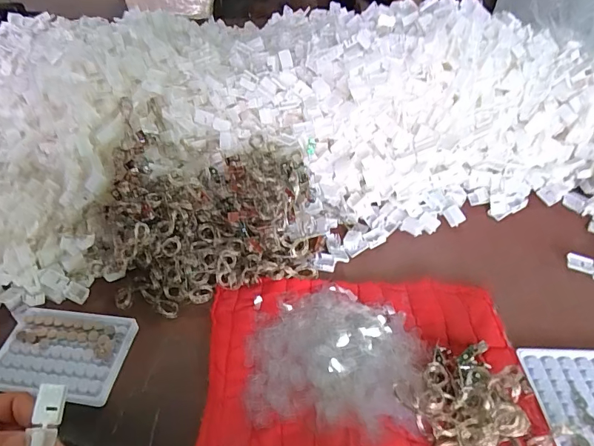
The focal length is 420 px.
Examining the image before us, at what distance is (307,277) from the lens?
1.651ft

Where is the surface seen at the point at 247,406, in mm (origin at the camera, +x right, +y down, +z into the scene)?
(-48, 173, 381)

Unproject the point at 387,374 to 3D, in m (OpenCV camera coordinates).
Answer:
(0.085, 0.145, 0.399)

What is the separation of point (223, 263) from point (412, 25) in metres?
0.462

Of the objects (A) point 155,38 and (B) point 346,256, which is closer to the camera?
(B) point 346,256

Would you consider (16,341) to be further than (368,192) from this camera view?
No

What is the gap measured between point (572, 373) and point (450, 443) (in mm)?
155

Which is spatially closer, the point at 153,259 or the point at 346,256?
the point at 153,259

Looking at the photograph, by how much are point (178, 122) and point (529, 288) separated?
0.498m

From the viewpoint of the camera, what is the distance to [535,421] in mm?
379

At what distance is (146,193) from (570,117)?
0.619m

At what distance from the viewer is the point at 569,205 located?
619 millimetres

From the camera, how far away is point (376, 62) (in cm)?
60.6

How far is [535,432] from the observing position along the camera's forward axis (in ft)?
1.227

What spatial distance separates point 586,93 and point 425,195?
0.305m

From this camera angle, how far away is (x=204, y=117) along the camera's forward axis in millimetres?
589

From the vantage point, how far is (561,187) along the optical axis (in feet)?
2.033

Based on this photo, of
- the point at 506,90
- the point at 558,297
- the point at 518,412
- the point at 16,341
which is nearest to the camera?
the point at 518,412

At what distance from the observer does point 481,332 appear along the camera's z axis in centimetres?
44.8

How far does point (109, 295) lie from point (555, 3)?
2.947 ft

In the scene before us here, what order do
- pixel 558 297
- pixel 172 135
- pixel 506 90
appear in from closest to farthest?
pixel 558 297, pixel 172 135, pixel 506 90

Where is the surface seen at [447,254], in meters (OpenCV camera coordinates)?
(0.190, 0.042, 0.552)

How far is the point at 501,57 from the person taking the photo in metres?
0.624
